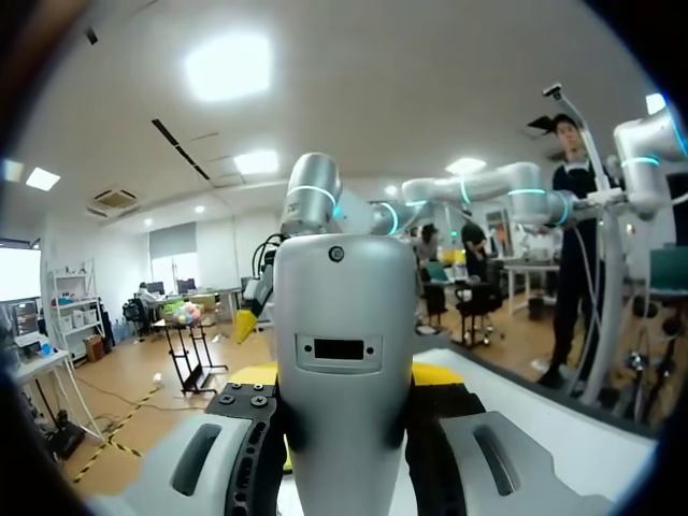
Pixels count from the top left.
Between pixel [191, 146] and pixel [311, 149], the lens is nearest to pixel [191, 146].
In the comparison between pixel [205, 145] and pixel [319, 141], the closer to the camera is pixel [205, 145].
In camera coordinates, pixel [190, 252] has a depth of 419 cm.
